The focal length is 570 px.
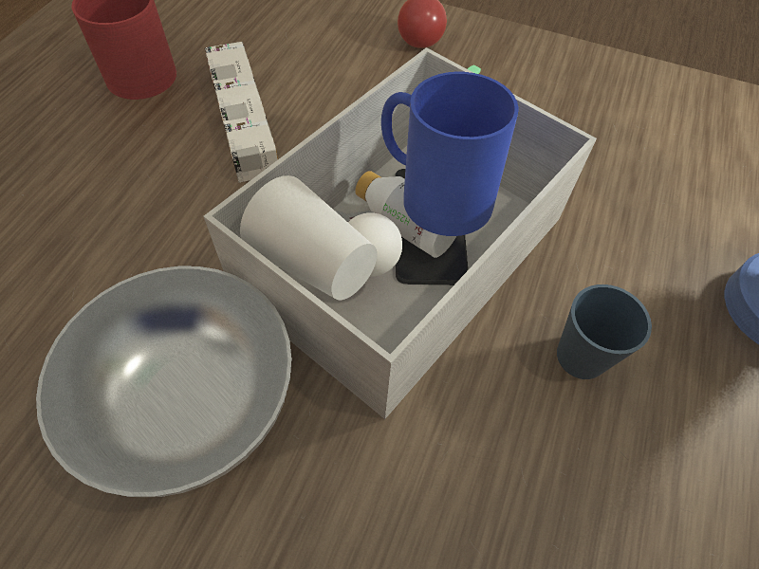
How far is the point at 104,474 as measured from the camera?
1.428 ft

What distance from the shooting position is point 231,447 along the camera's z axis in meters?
0.472

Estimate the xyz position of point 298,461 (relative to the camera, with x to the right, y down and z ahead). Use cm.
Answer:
(-6.9, 15.0, 48.3)

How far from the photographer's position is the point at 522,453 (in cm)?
49.2

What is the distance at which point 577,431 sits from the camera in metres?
0.504

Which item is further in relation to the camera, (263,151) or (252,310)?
(263,151)

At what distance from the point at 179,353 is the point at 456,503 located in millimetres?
280

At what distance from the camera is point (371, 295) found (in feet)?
1.867

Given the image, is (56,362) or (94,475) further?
(56,362)

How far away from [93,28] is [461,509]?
0.630 m

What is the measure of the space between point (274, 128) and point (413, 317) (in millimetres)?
307

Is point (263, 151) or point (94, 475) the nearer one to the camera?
point (94, 475)

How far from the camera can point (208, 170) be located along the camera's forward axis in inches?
25.82

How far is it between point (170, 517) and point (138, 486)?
4.4 centimetres

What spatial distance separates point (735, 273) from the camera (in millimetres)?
575

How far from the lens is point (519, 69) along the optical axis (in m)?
0.768

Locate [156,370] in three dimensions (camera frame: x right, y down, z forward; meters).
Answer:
(-0.203, 0.078, 0.519)
